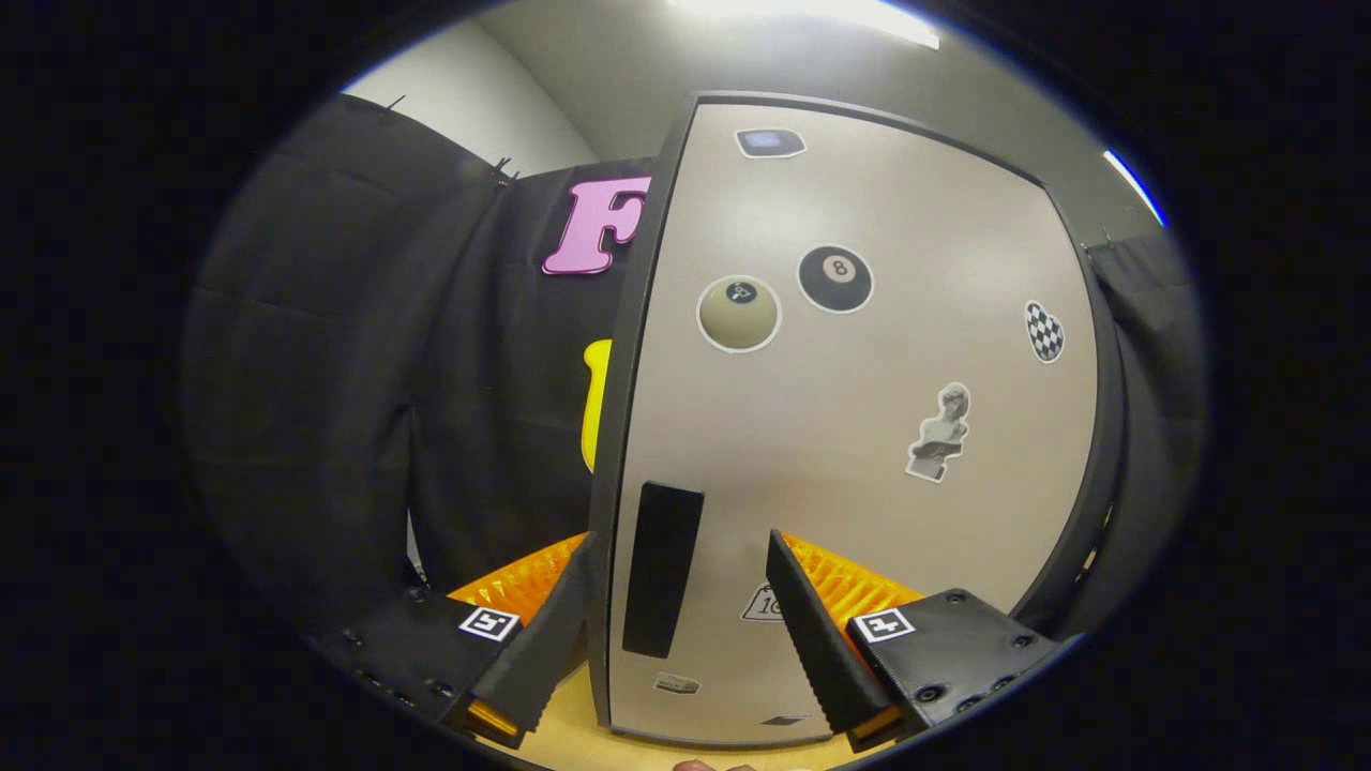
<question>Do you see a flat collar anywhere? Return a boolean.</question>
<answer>false</answer>
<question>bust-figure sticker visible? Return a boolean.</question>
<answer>true</answer>
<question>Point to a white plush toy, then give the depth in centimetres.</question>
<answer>not in the image</answer>
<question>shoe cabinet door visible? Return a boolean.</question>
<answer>true</answer>
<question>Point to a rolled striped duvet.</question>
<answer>not found</answer>
